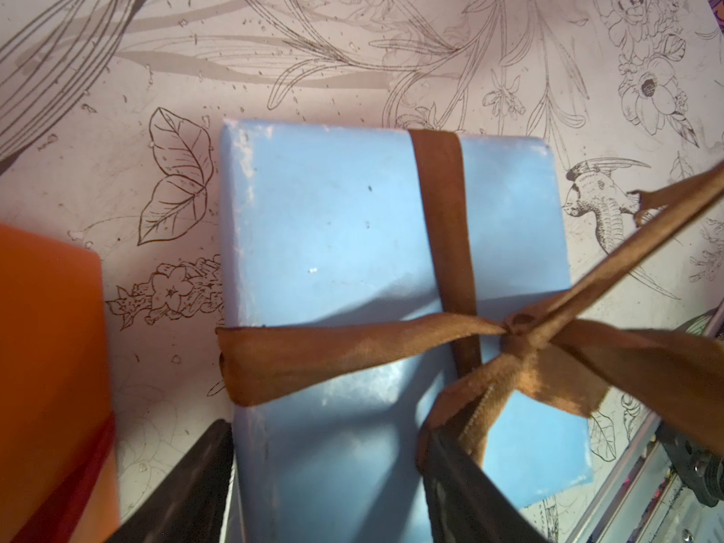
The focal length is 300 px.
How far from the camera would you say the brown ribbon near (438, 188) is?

10.9 cm

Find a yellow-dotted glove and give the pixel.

I'd need a view that shows the yellow-dotted glove, and this one doesn't.

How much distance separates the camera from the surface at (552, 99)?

26.4 cm

